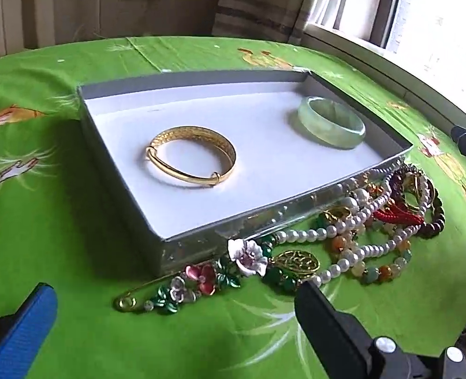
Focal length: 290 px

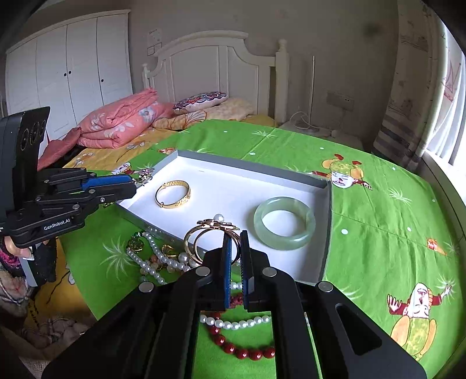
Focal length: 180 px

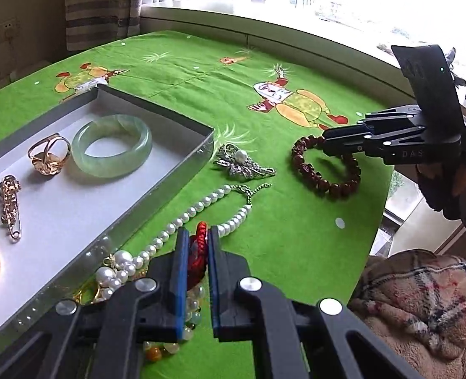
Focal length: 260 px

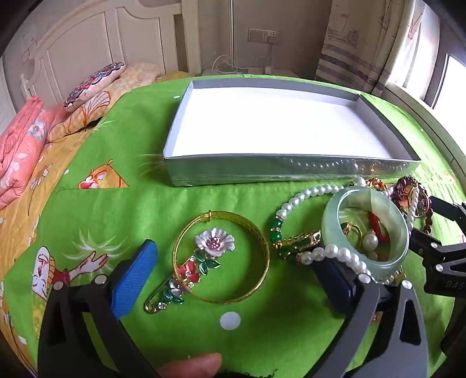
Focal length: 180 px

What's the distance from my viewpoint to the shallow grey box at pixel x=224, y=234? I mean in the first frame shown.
Roughly 14.0 cm from the viewpoint.
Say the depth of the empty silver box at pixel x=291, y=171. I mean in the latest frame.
Approximately 13.6 cm.
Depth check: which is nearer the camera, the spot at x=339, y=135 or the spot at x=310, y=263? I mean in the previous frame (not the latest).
The spot at x=310, y=263 sits closer.
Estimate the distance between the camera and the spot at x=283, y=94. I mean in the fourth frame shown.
Its depth is about 23.8 cm.
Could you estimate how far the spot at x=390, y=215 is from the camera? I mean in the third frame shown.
102.6 cm or so.
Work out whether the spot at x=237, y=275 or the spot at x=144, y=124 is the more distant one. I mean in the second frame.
My answer is the spot at x=144, y=124.
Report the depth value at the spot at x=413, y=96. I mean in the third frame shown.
37.2 cm, roughly.
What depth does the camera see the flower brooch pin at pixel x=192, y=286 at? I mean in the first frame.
Roughly 13.5 cm.
